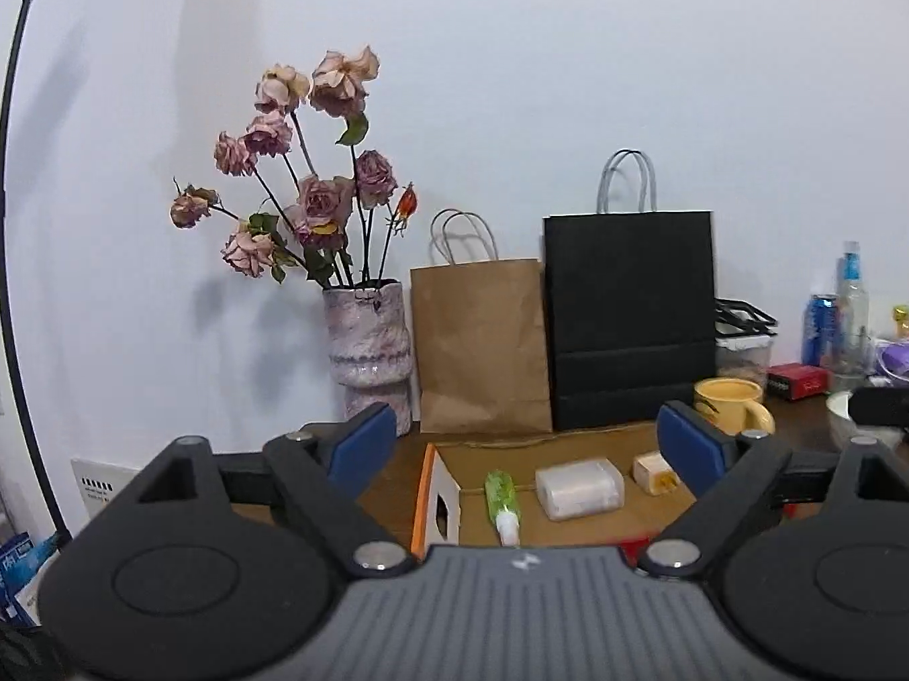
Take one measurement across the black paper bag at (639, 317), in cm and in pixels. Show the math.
Physical size ≈ 25.7 cm
Endpoints: (547, 322), (713, 314)
Size in pixels = √((713 - 547)² + (322 - 314)²) = 166 px
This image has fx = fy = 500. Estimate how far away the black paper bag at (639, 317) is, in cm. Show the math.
Distance = focal length × physical size / size in pixels = 500 × 25.7 / 166 = 77.4 cm
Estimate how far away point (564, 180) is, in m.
0.820
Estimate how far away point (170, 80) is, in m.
0.754
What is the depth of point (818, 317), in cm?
82.6
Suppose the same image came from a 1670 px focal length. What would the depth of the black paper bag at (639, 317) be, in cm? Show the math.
Distance = focal length × physical size / size in pixels = 1670 × 25.7 / 166 = 258.5 cm
